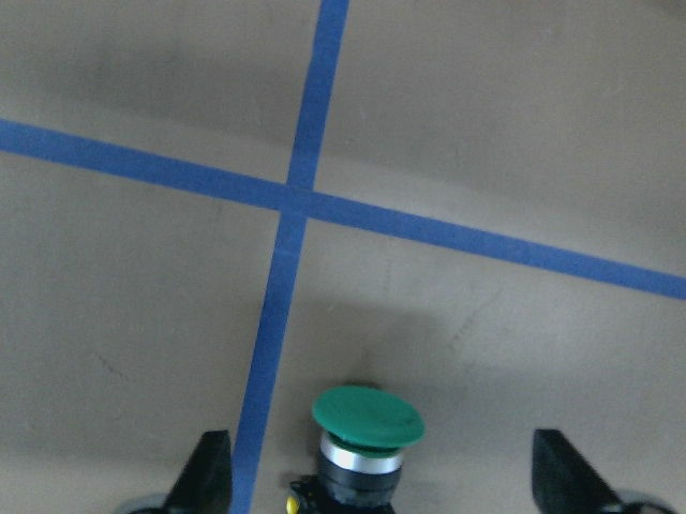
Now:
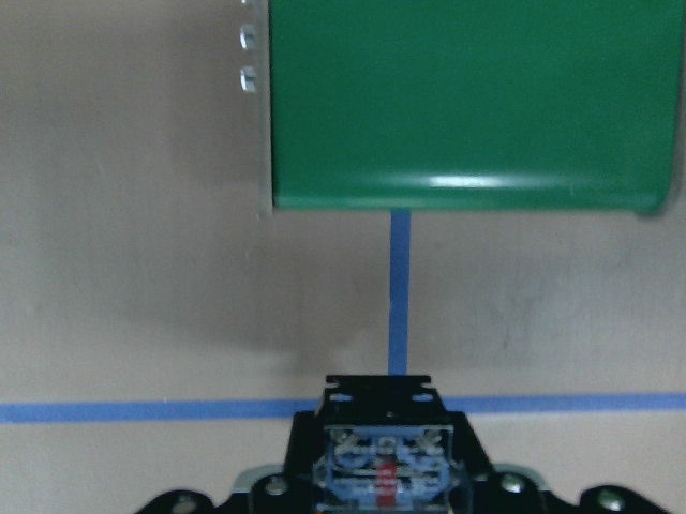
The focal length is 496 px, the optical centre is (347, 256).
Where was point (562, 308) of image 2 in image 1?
[531, 131]
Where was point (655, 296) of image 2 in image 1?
[641, 148]
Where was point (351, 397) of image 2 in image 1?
moved
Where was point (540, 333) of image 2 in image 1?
[500, 157]
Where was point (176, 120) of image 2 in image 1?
out of view
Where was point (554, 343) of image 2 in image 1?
[515, 175]
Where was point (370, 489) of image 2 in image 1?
out of view
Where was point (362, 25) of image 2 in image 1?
out of view
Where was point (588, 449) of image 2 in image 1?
[534, 331]
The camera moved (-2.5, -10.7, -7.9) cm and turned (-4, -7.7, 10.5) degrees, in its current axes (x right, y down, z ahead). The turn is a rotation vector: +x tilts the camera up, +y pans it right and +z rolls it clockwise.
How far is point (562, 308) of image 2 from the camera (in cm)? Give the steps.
Match in image 1: (531, 131)
Lens distortion: small
Corrected for the turn = (531, 131) rotated by (4, 7.7, -10.5) degrees = (584, 44)
Parallax in y = 44 − 308 = -264 px
Pixels from centre = 44 − 256 = -212 px
Depth = (focal length × move down − pixels from centre × move ahead) ÷ parallax = (496 × (-10.7) − (-212) × (-7.9)) ÷ (-264) = (-5307.2 − 1674.8) ÷ (-264) = -6982 ÷ (-264) = 26.4 cm
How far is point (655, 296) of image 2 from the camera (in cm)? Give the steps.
Match in image 1: (641, 148)
Lens distortion: small
Corrected for the turn = (641, 148) rotated by (4, 7.7, -10.5) degrees = (715, 34)
Parallax in y = 34 − 296 = -262 px
Pixels from centre = 34 − 256 = -222 px
Depth = (focal length × move down − pixels from centre × move ahead) ÷ parallax = (496 × (-10.7) − (-222) × (-7.9)) ÷ (-262) = (-5307.2 − 1753.8) ÷ (-262) = -7061 ÷ (-262) = 27.0 cm
